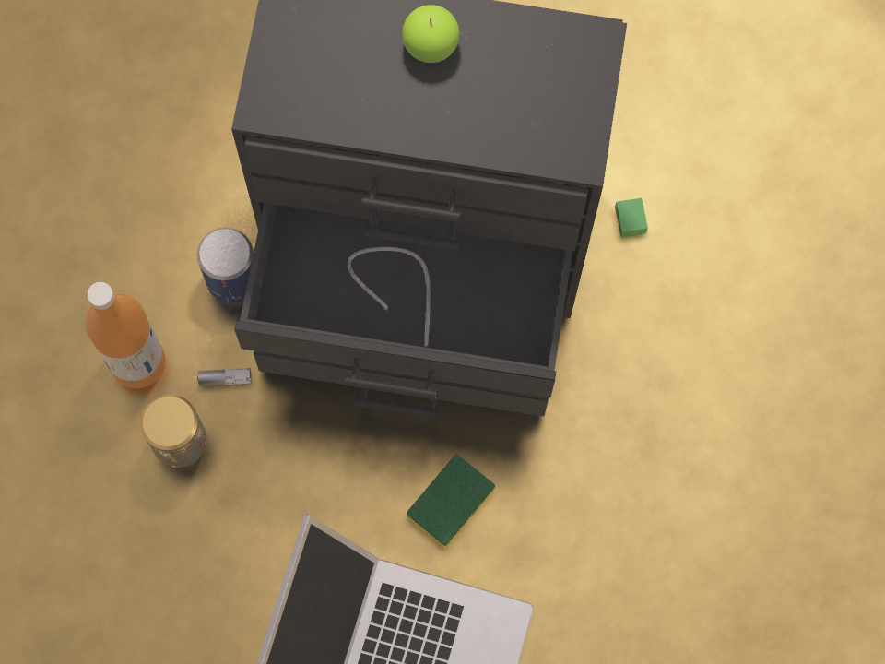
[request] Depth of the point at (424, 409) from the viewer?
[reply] Around 2.44 m.
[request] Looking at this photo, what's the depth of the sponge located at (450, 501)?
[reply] Around 2.44 m.
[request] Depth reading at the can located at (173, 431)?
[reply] Around 2.38 m.
